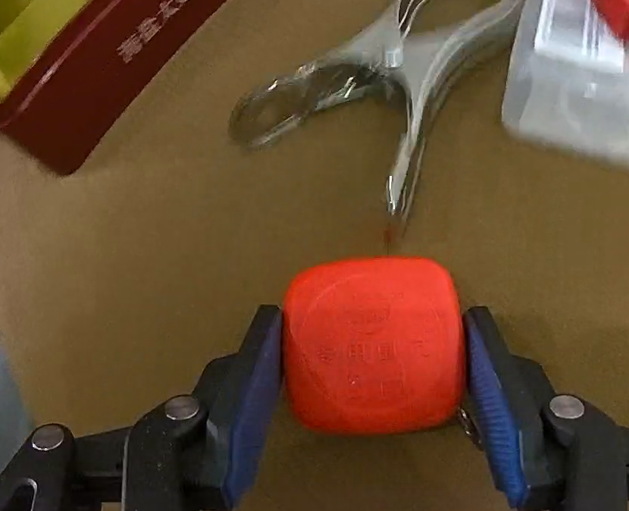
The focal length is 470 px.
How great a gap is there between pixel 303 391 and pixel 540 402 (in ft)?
0.171

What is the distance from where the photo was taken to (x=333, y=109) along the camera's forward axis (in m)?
0.166

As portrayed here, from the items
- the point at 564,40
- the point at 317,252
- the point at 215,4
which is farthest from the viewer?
the point at 215,4

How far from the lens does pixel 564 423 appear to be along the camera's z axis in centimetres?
6.5

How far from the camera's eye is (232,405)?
0.079 metres

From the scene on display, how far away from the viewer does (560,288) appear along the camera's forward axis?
0.125 m

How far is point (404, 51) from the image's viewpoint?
0.145 m

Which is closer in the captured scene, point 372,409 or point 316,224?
point 372,409

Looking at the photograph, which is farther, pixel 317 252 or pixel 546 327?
pixel 317 252

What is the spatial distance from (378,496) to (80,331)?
0.122 metres

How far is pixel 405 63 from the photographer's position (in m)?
0.143

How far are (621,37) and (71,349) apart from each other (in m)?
0.221

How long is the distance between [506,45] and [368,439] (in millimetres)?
145

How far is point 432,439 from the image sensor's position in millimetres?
125

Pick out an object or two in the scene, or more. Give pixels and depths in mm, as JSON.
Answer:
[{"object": "tin", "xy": [162, 18], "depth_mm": 187}, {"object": "red tape measure", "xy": [371, 343], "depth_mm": 103}]

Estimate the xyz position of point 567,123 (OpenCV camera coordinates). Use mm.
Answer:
(80, -41, 129)

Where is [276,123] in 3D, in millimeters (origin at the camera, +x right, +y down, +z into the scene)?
(-15, -49, 170)

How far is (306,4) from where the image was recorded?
18.7 centimetres
